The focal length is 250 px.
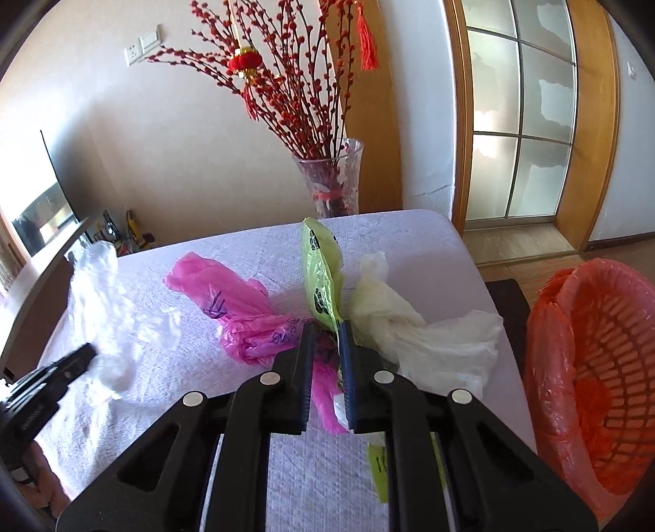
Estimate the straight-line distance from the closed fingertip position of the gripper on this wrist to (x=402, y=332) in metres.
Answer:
0.050

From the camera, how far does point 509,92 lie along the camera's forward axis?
707mm

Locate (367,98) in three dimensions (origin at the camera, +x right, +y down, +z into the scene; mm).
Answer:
(115, -474, 597)

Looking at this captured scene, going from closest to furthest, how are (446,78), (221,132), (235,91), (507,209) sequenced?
(235,91)
(446,78)
(221,132)
(507,209)

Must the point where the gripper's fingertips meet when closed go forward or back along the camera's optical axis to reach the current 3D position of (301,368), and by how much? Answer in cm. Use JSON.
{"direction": "back", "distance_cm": 4.5}

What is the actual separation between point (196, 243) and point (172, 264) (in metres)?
0.050

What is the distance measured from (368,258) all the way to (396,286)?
0.117 ft

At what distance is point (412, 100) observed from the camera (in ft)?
1.982

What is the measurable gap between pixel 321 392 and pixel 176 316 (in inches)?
7.65

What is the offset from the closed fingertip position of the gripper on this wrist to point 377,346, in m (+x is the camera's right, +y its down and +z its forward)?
(0.029, 0.012, 0.017)

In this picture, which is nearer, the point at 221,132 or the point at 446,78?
the point at 446,78

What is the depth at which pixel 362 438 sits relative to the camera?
132 millimetres

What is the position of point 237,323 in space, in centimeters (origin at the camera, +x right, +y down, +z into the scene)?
(-5.9, 3.8, 15.5)

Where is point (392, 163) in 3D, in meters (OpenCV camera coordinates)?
(0.206, -0.325, 0.735)

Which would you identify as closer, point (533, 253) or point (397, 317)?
point (397, 317)

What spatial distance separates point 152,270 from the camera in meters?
0.321

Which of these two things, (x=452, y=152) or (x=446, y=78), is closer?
(x=446, y=78)

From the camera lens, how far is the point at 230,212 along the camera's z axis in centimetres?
90.7

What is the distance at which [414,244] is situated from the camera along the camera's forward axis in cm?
25.7

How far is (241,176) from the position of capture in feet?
2.643

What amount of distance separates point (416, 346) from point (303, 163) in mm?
372

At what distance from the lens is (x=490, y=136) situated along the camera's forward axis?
88.0cm

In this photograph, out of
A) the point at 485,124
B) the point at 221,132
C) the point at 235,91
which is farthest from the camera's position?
the point at 485,124

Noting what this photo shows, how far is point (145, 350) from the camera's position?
0.209m

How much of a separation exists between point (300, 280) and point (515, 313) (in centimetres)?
45.7

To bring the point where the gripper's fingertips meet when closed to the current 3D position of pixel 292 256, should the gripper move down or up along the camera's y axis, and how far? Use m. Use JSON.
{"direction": "up", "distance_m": 0.047}

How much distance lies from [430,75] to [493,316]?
731mm
